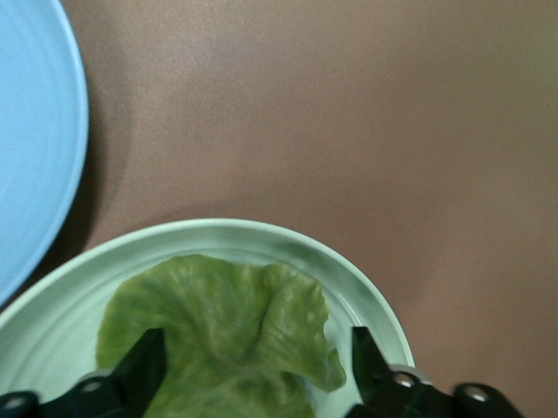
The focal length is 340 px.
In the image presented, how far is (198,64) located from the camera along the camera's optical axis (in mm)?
160

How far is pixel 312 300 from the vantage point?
143mm

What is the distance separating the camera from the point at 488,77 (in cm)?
20.9

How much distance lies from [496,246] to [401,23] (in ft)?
0.481

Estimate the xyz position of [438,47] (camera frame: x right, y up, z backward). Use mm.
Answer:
(94, 97, -198)

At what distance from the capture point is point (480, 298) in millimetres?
207

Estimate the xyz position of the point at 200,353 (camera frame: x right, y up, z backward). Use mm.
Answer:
(-33, -59, -138)

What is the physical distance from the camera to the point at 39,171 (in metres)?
0.127

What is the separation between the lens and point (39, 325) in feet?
0.421

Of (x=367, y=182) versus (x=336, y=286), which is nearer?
(x=336, y=286)

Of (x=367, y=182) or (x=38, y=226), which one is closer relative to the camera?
(x=38, y=226)

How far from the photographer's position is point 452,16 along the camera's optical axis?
0.201 metres

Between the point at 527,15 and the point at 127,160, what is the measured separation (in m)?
0.261

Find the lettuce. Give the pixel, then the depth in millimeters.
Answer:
[223, 336], 138 millimeters

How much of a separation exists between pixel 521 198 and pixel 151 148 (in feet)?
0.739

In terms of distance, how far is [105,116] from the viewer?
0.148 meters

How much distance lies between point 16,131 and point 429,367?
0.775ft

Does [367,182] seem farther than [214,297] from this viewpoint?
Yes
